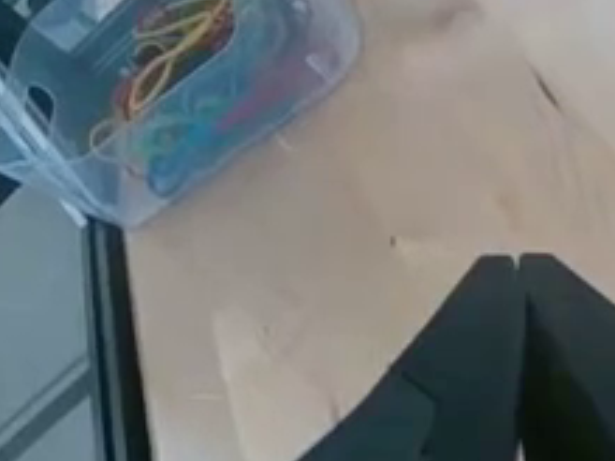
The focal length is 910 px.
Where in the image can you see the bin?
(183, 46)

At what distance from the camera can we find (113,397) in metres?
0.457

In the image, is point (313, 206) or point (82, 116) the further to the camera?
point (82, 116)

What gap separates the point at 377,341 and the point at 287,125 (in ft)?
0.527

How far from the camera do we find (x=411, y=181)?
392mm

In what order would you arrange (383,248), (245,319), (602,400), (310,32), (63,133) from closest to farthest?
(602,400)
(383,248)
(245,319)
(310,32)
(63,133)

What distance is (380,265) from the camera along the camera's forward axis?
1.243ft

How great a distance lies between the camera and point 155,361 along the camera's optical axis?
454 millimetres

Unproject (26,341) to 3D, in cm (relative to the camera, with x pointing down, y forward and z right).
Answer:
(25.4, 228.3, -64.7)

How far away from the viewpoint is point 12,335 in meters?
2.334

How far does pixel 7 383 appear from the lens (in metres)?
2.234

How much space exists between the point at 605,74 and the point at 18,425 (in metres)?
1.961

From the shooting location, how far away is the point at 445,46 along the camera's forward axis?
424mm

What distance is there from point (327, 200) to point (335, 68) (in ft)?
0.259

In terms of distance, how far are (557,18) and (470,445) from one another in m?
0.348

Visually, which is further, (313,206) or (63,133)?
(63,133)

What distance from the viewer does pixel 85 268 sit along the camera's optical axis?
1.765 ft

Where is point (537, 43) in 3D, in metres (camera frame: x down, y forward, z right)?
(-0.081, 0.381, 0.100)
